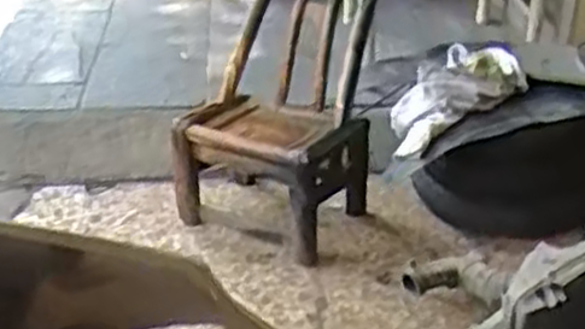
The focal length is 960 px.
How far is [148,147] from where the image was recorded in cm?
209.6

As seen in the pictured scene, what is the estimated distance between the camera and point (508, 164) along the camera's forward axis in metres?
1.856

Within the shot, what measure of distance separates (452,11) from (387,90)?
62.5 cm

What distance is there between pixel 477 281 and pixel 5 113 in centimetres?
114.3

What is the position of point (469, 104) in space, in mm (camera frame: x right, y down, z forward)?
(334, -114, 1810)

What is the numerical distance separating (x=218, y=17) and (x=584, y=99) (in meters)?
1.300

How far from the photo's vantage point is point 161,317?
31.23 inches

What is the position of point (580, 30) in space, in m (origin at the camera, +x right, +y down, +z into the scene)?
(0.613, -0.285, 2.050)

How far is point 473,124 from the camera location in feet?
5.878

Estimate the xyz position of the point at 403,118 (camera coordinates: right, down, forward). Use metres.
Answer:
(0.215, -0.089, 1.861)

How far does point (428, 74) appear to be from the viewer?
1880mm

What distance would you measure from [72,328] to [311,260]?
107.1cm

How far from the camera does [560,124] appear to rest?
1.806 m

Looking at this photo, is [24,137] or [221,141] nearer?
[221,141]

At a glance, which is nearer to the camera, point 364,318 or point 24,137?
point 364,318

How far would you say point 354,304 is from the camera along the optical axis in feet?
5.500

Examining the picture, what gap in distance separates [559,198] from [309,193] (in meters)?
0.514

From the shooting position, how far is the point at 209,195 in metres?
2.034

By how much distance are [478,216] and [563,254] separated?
15.94 inches

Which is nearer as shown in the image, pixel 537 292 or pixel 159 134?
pixel 537 292

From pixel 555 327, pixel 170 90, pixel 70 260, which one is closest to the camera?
pixel 70 260

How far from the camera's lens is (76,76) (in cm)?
235.8

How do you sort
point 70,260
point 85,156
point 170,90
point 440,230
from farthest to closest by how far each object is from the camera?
point 170,90 > point 85,156 > point 440,230 > point 70,260
